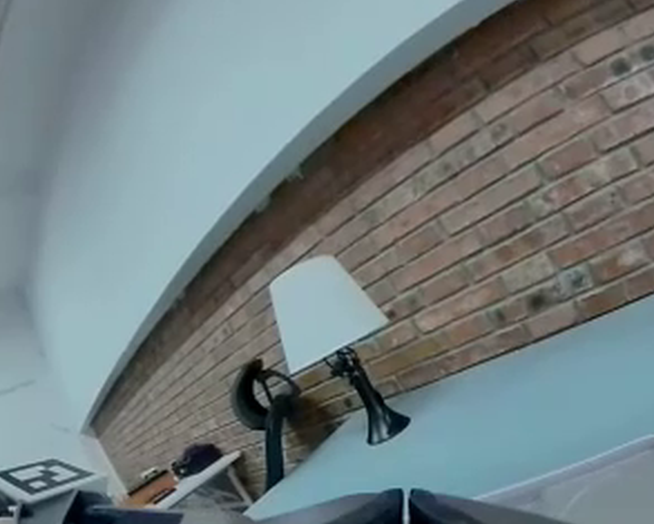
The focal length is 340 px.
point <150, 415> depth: 195.5 centimeters
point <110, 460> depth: 302.4 centimeters
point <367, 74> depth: 69.7 centimeters
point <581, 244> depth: 56.6 centimeters
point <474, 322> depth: 72.1 centimeters
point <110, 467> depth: 301.9 centimeters
